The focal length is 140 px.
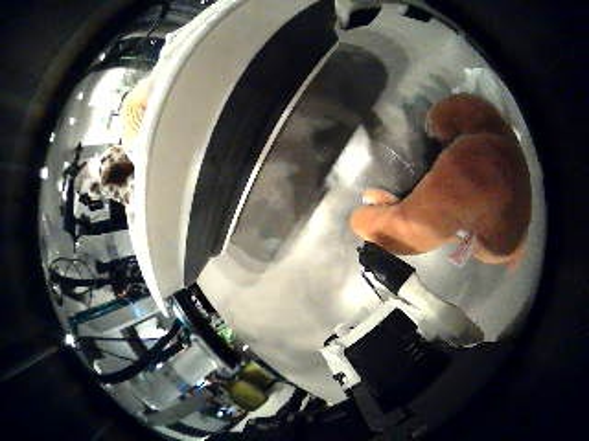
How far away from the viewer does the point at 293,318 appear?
0.169 metres

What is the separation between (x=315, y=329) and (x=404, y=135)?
0.817ft

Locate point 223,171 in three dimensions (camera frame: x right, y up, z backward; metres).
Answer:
(-0.045, 0.030, -0.082)

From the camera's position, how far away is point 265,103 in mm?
74

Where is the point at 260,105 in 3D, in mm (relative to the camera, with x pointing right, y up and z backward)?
(-20, 71, -71)

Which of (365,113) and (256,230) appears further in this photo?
(256,230)

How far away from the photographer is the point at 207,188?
75 mm

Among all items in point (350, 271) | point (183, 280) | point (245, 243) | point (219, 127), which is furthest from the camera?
point (245, 243)

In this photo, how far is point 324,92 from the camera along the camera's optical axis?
0.112 metres

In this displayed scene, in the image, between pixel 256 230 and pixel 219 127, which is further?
pixel 256 230

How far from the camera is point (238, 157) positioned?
3.48 inches

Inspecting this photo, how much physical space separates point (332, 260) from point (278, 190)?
94 mm

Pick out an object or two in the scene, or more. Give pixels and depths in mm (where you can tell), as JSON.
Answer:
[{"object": "yellow toy", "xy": [138, 101]}, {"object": "white container", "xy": [184, 157], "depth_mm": 43}, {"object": "spotted plush", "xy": [115, 169]}]

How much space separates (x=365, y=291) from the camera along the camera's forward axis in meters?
0.124

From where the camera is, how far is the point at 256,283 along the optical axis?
0.614 ft

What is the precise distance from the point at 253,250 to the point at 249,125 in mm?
149

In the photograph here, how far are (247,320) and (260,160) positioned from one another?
274mm

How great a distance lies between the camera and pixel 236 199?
12.5 cm
